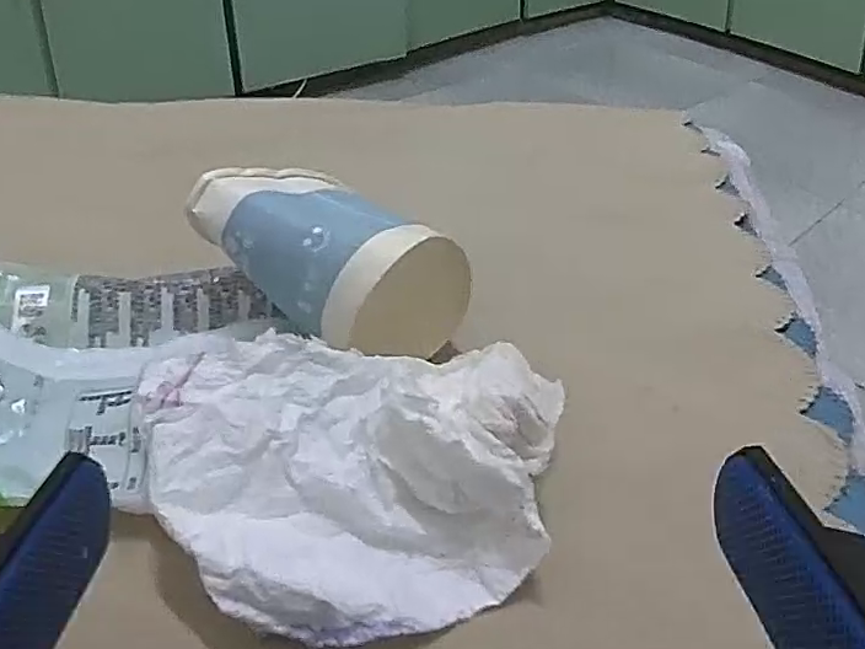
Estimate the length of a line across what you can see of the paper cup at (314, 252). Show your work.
Physical size ~ 9.8 cm
Edges: (194, 191), (458, 325)
Apparent size = sqrt((458 - 194)**2 + (325 - 191)**2) = 296 px
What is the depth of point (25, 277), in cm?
26.0
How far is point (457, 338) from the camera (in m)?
0.259
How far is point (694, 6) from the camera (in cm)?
221.9
